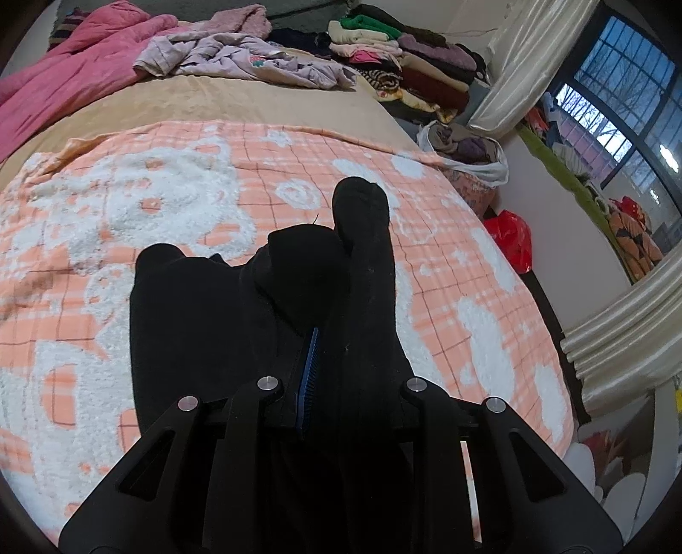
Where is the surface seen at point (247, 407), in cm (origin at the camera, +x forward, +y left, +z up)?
(6.4, 2.6, -3.9)

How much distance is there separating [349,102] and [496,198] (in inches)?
49.64

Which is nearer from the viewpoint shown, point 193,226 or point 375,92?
point 193,226

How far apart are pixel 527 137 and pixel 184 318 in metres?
1.871

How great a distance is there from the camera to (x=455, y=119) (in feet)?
4.593

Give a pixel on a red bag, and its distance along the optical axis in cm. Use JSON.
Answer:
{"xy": [512, 238], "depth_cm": 117.1}

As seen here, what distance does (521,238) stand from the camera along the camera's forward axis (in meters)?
1.173

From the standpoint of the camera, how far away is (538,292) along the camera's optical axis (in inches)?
48.35

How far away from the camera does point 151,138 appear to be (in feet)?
0.972

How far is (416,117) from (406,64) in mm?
348

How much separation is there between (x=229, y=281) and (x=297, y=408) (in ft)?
0.447

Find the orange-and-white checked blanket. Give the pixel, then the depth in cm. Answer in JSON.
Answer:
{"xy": [128, 213], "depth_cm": 21.3}

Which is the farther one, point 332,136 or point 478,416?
point 332,136

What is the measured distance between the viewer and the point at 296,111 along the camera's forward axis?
0.513 m

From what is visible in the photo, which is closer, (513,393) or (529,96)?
(513,393)

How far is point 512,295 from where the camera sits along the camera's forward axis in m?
0.382

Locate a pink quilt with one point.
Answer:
(65, 84)

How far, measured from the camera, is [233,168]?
12.43 inches

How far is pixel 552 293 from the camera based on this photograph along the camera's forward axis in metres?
1.158

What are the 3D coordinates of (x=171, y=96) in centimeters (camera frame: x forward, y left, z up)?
(40.7, 38.6, 40.2)

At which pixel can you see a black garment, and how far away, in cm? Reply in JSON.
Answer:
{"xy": [205, 324], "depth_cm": 15.6}
